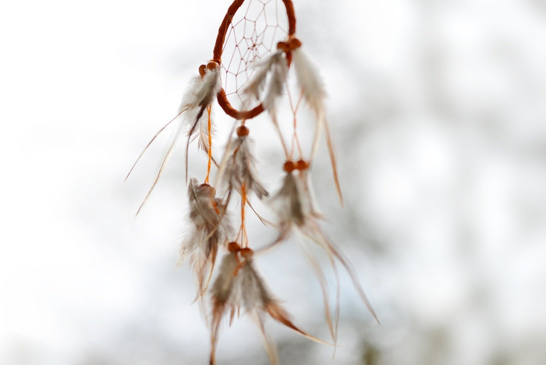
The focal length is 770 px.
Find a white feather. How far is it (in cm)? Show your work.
Location: (276, 84)
Edges: (269, 113), (281, 54)
Apparent size = sqrt((281 - 269)**2 + (113 - 54)**2) = 60 px
True size ~ 3.7 cm
Distance = focal length * true size / apparent size = 770 * 3.7 / 60 = 47.5 cm
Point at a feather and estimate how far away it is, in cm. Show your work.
Location: (316, 105)
Edges: (300, 48), (342, 206)
Apparent size = sqrt((342 - 300)**2 + (206 - 48)**2) = 163 px
True size ~ 10.1 cm
Distance = focal length * true size / apparent size = 770 * 10.1 / 163 = 47.7 cm
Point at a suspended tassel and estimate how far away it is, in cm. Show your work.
Location: (307, 219)
Edges: (284, 165), (378, 322)
Apparent size = sqrt((378 - 284)**2 + (322 - 165)**2) = 183 px
True size ~ 10.9 cm
Distance = focal length * true size / apparent size = 770 * 10.9 / 183 = 45.9 cm
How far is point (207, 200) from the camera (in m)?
0.503
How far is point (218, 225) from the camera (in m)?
0.492
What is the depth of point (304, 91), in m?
0.471
